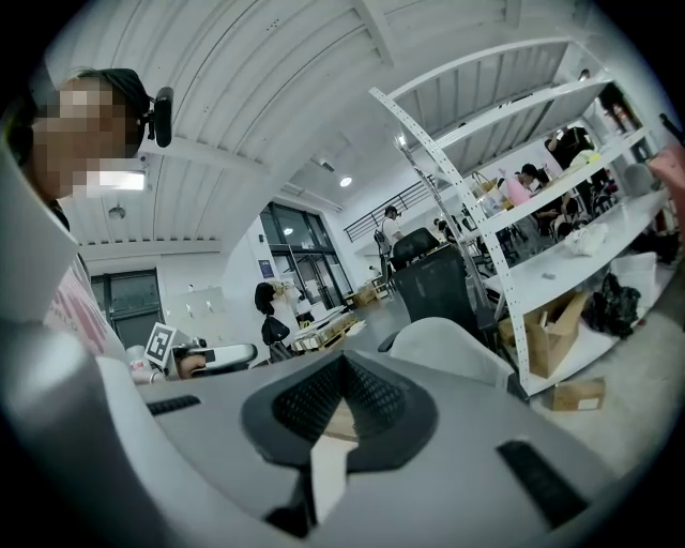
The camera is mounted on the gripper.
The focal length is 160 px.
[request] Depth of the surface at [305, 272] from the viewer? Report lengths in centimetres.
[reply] 486.1 centimetres
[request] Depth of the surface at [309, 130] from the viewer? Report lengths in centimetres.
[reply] 137.1 centimetres
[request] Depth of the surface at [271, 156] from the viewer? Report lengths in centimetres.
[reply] 160.5 centimetres
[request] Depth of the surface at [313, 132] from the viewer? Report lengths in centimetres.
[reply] 137.4 centimetres
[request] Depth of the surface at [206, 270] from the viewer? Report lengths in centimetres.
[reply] 226.9 centimetres
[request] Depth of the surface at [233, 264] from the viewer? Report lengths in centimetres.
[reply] 276.3 centimetres
